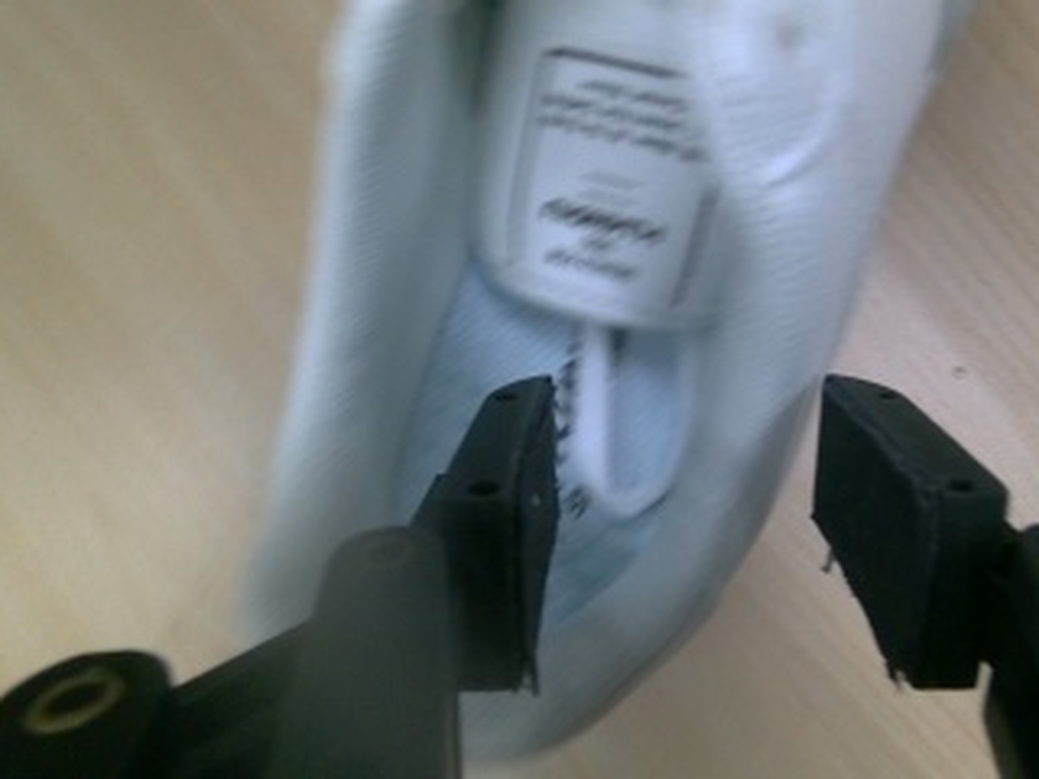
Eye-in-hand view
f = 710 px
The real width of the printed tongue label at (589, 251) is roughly 3.8 cm.
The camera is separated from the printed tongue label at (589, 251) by 13.6 cm.
